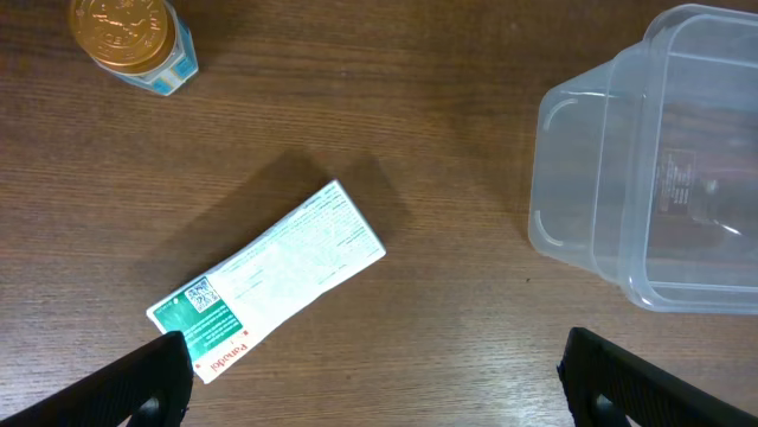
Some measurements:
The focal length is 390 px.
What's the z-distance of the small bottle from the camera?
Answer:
About 16.3 centimeters.
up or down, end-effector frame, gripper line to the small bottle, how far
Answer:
Up 7.0 centimeters.
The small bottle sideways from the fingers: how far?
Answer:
Left 10.5 centimeters.
